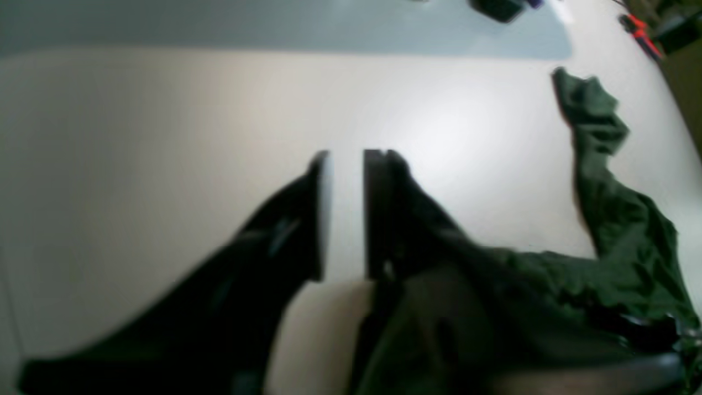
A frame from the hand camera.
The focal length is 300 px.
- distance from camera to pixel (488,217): 30.7 centimetres
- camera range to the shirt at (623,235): 37.8 centimetres
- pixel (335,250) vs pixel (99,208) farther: pixel (335,250)
